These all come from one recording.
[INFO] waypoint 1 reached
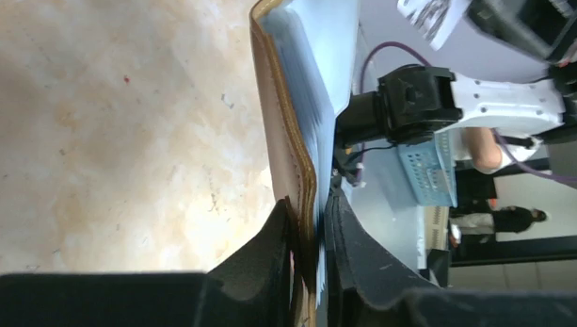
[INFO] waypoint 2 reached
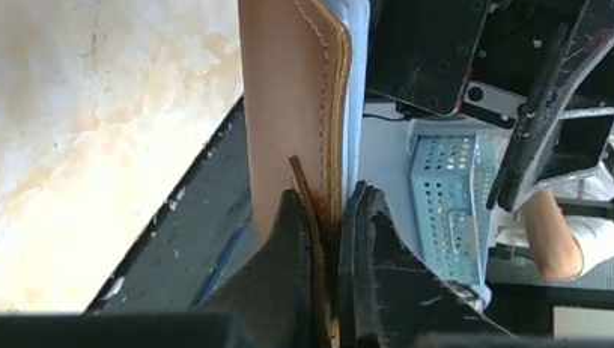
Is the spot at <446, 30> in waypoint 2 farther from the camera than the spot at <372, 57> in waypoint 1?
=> nope
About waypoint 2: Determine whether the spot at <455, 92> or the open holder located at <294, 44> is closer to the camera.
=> the open holder located at <294, 44>
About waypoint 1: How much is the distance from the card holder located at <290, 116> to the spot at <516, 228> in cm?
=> 493.4 centimetres
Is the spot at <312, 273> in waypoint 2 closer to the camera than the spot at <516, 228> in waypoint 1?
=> yep
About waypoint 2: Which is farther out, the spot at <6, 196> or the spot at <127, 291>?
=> the spot at <127, 291>
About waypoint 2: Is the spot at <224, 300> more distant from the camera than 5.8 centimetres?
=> yep
